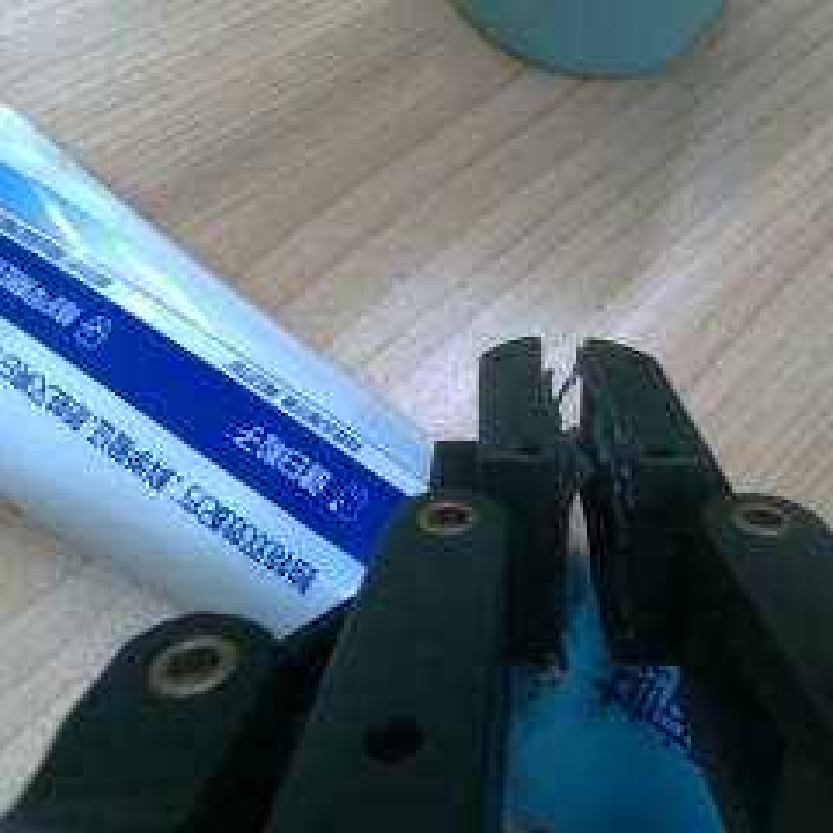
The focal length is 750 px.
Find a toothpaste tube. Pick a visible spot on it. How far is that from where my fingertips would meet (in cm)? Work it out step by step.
Where the fingertips would meet: pixel (582, 459), depth ≈ 11.2 cm
Toothpaste tube: pixel (1, 314), depth ≈ 10.9 cm
Forward = object depth - fingertip depth = 10.9 - 11.2 = -0.3 cm
Right of the fingertips ≈ -8.5 cm
Down from the fingertips ≈ -2.1 cm
Straight-line distance = √(forward² + right² + down²) = √((-0.3)² + (-8.5)² + (-2.1)²) = 8.8 cm
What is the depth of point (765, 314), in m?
0.151
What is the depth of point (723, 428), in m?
0.141
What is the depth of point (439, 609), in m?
0.063
